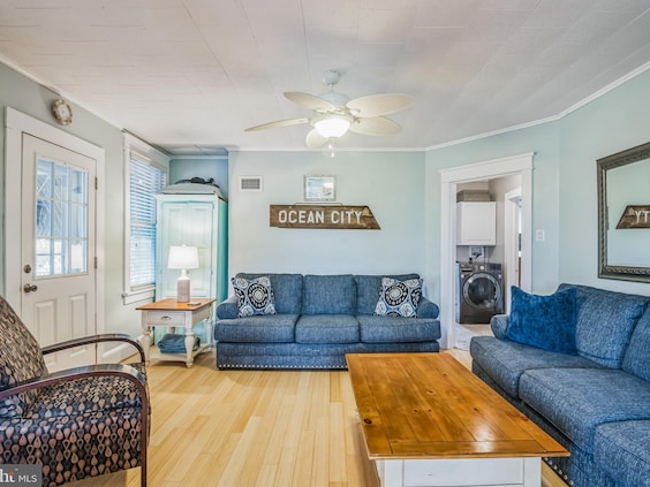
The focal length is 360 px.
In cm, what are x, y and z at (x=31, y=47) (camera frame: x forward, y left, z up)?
(227, 184, 123)

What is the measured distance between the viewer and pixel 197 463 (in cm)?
199

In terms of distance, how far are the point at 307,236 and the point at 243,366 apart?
169cm

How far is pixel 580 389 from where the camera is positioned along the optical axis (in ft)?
5.91

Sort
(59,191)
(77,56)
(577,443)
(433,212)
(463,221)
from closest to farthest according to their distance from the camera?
(577,443) → (77,56) → (59,191) → (433,212) → (463,221)

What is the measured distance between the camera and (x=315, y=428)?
2362mm

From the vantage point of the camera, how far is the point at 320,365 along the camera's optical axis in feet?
11.4

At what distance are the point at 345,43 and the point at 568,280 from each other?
2.72 metres

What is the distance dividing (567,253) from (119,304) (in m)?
4.36

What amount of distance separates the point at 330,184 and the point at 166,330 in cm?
260

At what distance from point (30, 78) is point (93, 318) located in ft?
6.56

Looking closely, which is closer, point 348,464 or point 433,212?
point 348,464

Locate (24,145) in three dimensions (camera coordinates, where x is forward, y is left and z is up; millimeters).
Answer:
(2574, 2138, 697)

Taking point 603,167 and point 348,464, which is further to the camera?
point 603,167

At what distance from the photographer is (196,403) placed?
2741 mm

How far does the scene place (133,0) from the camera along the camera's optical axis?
181 cm

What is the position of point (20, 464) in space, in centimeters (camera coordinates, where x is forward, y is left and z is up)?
(160, 135, -98)

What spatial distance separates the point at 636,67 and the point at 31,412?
4.07m

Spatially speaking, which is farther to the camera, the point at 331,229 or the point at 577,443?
the point at 331,229

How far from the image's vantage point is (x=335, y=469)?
76.3 inches

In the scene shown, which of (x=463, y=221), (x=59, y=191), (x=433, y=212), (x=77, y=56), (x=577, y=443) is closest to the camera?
(x=577, y=443)

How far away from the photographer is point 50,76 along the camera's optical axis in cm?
263

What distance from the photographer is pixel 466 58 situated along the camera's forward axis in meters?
2.29
